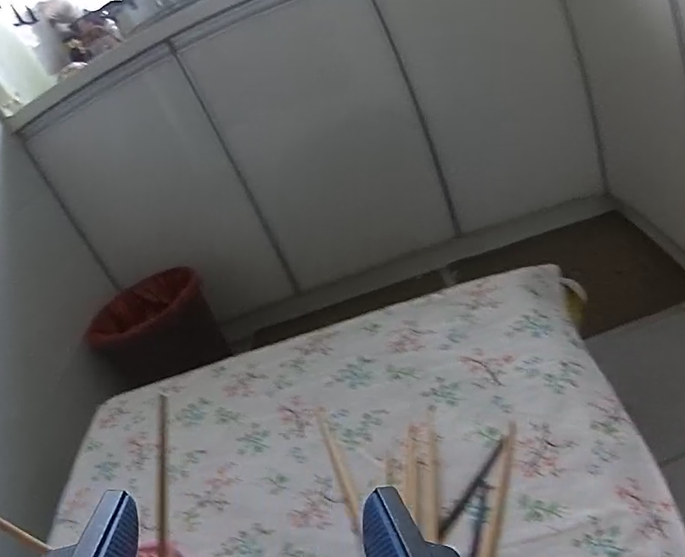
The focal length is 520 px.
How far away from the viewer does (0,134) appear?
914mm

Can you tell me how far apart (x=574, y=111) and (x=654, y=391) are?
63.0 centimetres

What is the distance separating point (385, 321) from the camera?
2.025 feet

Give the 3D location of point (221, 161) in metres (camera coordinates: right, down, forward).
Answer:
(-0.246, -0.250, 1.063)

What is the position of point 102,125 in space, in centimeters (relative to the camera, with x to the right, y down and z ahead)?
(-48.7, -34.2, 99.2)

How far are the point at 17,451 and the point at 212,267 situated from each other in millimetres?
617

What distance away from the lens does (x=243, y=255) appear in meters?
1.173

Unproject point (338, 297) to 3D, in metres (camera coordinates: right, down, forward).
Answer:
(-0.010, 0.045, 1.251)

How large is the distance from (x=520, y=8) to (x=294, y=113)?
53.5 cm

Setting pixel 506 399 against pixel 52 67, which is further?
pixel 52 67

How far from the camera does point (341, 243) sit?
1.180m

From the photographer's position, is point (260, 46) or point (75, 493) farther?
point (260, 46)

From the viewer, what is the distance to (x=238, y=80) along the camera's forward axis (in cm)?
98.7

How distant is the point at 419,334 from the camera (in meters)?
0.572

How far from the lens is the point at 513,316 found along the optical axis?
54.7 cm

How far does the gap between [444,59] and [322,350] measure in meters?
0.707

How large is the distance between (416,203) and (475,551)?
34.99 inches

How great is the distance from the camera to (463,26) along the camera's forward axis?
96.8 cm

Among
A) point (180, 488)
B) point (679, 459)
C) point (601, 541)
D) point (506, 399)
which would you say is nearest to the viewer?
point (601, 541)

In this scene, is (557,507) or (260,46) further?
(260,46)

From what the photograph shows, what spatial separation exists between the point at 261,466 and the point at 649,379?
0.679 meters

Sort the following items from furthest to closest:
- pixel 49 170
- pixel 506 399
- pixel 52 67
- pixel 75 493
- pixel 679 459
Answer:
pixel 52 67 > pixel 49 170 > pixel 679 459 > pixel 75 493 > pixel 506 399

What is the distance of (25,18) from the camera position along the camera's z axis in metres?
1.139
